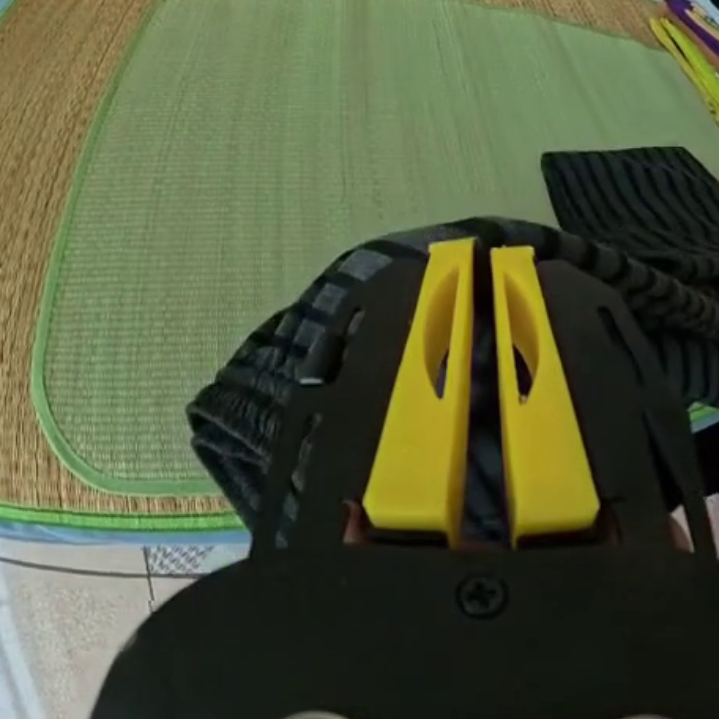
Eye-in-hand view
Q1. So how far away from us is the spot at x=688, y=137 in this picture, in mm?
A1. 692 millimetres.

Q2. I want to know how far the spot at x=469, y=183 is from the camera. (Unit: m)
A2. 0.58 metres.

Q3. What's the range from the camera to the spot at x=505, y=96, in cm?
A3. 64 centimetres.

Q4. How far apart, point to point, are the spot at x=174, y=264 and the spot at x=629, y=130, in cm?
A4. 83 centimetres.

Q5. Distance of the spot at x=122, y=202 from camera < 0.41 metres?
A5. No.

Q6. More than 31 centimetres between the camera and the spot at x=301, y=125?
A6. Yes.

